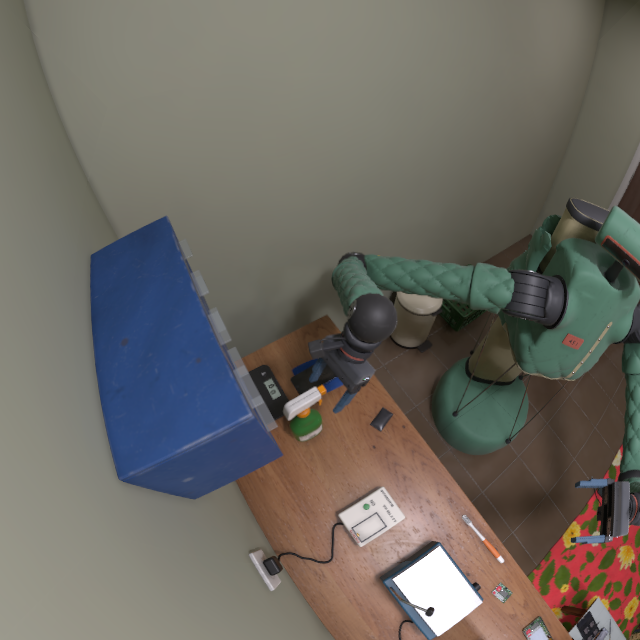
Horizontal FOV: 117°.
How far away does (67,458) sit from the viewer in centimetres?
18.0

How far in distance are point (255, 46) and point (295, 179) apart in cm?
43.0

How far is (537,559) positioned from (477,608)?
3.490 feet

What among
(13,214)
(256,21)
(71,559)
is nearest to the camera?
(71,559)

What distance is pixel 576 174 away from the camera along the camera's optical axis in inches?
68.23

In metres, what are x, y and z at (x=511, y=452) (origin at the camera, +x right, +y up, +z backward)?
(1.049, -0.726, -1.395)

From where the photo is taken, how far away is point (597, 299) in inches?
23.79

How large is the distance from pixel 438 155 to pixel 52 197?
1303mm

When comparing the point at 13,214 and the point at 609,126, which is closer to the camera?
the point at 13,214

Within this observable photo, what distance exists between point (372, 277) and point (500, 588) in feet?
3.207

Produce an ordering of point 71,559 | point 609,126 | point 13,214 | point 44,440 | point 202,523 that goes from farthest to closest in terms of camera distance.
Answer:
point 609,126, point 202,523, point 13,214, point 44,440, point 71,559

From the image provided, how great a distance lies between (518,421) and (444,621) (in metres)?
1.130

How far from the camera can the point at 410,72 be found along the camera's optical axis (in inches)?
30.32

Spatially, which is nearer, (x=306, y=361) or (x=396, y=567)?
(x=396, y=567)

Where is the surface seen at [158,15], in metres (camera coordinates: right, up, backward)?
(-0.336, 0.633, -0.368)

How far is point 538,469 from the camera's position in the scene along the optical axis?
131.2 centimetres

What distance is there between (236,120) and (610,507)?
3.963 feet

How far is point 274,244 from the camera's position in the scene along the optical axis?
1047 millimetres

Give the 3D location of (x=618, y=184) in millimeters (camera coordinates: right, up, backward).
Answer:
(2231, 1013, -1429)

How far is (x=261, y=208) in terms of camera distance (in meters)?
0.912

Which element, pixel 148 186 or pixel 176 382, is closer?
pixel 176 382

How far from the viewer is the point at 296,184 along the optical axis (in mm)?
913

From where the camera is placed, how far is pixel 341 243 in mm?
1226
